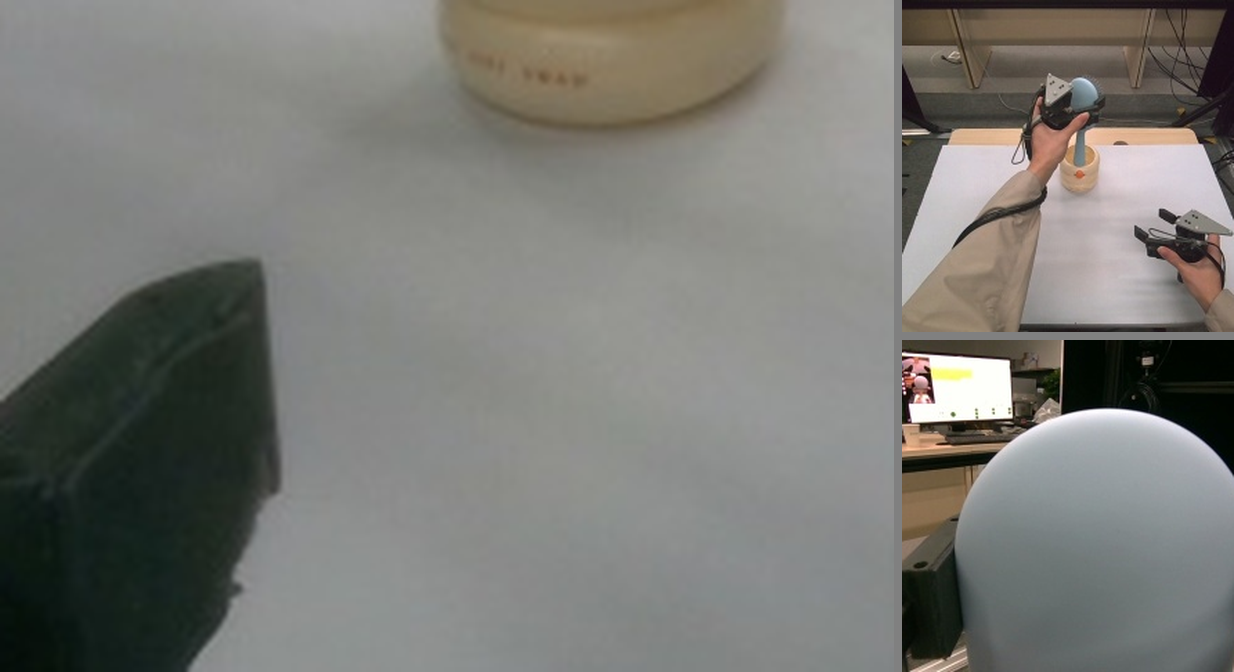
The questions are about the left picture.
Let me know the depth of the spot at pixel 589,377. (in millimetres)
I'd say 225 millimetres.
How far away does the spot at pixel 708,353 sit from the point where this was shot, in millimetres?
I'd estimate 223 millimetres.
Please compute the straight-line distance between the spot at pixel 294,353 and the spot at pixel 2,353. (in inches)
Somewhere around 2.8 inches.
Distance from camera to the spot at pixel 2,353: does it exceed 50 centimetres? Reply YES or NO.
NO
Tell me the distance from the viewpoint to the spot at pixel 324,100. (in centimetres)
About 33.1 centimetres.
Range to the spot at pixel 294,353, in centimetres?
Approximately 24.7 centimetres.
